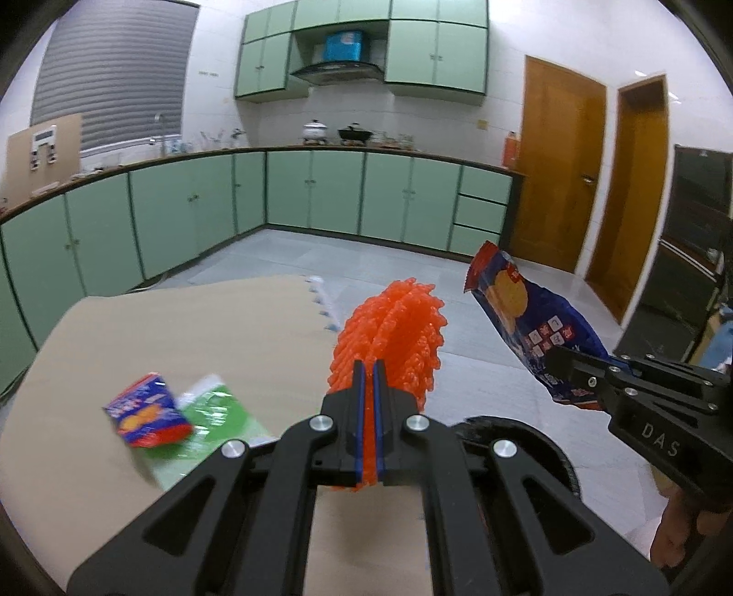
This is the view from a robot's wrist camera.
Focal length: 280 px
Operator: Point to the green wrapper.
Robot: (216, 422)
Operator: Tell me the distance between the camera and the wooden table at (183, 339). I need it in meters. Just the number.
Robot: 0.32
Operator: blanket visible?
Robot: No.
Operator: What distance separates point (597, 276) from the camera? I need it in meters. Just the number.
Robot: 2.16
